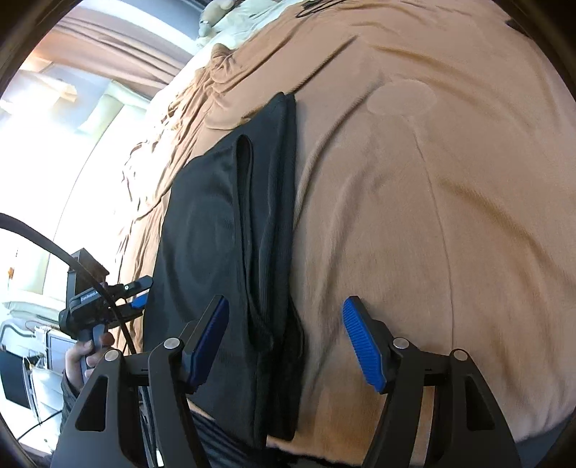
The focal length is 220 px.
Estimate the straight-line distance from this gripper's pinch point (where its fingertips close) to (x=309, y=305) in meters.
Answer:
0.014

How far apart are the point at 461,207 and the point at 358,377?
0.101 metres

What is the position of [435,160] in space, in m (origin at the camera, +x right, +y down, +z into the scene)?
(0.084, -0.047, 0.102)

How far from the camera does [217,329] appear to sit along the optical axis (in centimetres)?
9.5

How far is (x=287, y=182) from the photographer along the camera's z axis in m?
0.169

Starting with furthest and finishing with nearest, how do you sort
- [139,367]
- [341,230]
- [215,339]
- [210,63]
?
1. [210,63]
2. [341,230]
3. [215,339]
4. [139,367]

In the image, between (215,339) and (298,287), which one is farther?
(298,287)

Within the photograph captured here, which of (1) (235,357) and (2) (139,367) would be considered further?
(1) (235,357)

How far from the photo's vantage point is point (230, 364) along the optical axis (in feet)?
0.481

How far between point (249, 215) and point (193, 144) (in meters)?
0.307

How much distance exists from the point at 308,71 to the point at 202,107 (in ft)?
1.132

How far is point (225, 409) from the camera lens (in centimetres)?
13.7

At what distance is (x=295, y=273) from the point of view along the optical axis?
0.149 meters

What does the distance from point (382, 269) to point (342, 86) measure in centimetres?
16.7

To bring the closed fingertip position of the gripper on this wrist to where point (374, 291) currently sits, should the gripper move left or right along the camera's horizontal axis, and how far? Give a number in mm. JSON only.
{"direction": "right", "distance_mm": 46}

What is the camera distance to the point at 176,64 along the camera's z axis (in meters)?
1.003

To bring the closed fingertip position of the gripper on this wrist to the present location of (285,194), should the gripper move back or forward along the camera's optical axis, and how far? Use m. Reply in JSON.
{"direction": "forward", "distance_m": 0.037}

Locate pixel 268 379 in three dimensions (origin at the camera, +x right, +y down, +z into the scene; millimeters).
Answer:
(-10, 81, 123)

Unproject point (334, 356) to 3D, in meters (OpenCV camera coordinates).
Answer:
(0.027, 0.061, 0.114)

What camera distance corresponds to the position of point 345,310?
109 mm

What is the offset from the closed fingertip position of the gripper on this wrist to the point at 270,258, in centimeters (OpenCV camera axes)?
(-1.0, -2.8, 1.9)

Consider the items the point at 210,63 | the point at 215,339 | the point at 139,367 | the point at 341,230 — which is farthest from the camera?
the point at 210,63

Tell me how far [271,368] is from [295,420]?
0.130 feet

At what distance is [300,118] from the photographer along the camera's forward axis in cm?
19.4

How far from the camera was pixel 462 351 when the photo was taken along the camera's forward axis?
6.2cm

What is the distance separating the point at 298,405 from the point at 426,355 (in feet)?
0.285

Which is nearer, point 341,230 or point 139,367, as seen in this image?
point 139,367
